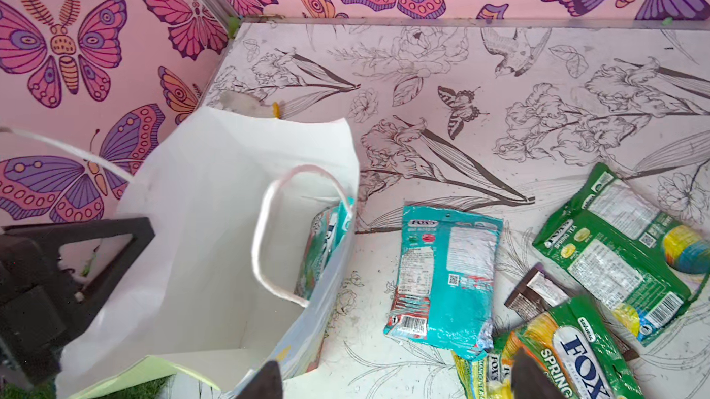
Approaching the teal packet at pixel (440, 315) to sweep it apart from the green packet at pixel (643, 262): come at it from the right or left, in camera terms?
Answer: right
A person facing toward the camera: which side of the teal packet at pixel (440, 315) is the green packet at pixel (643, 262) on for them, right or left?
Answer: left
